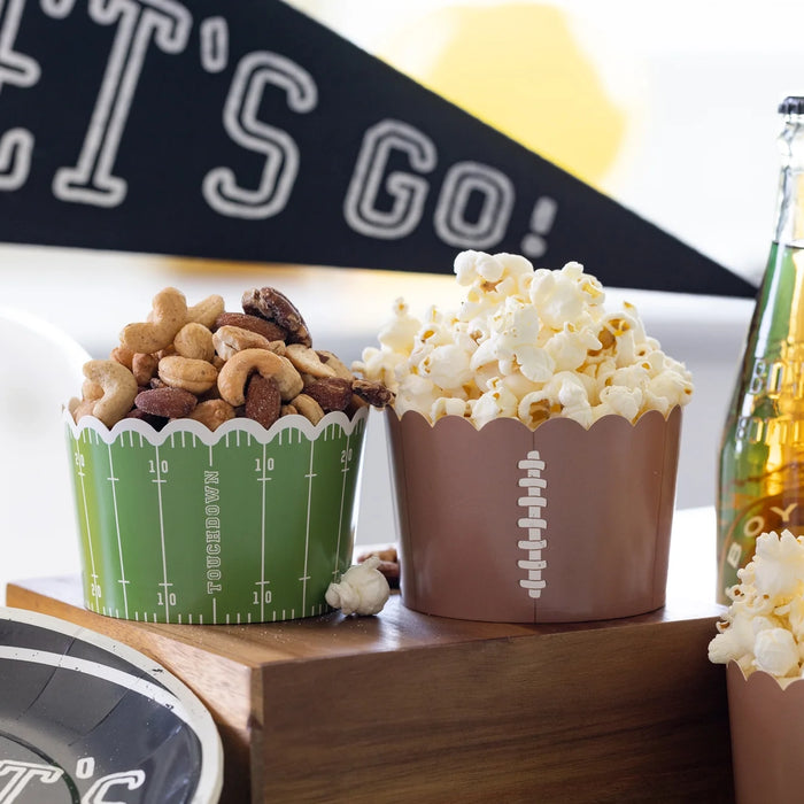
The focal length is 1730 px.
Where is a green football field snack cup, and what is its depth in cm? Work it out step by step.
Position in the image: (214, 517)
Endpoints: (78, 526), (356, 505)
Size in pixels = sqrt((356 - 78)^2 + (526 - 505)^2) = 279 px
Physical size: about 8.3 cm
Distance from the camera = focal length * physical size / size in pixels = 1730 * 8.3 / 279 = 51.5 cm
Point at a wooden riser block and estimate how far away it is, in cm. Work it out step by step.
Position in the image: (443, 703)
Endpoints: (7, 600), (725, 732)
Size in pixels = sqrt((725 - 7)^2 + (732 - 600)^2) = 730 px
Physical size: about 20.6 cm
Distance from the camera = focal length * physical size / size in pixels = 1730 * 20.6 / 730 = 48.8 cm
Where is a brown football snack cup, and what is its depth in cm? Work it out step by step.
Position in the image: (533, 516)
Endpoints: (397, 516), (671, 516)
Size in pixels = 671 - 397 = 274 px
Physical size: about 8.1 cm
Distance from the camera = focal length * physical size / size in pixels = 1730 * 8.1 / 274 = 51.1 cm
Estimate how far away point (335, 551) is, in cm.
53.2
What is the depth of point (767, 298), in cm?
60.1
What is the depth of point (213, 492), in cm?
50.6
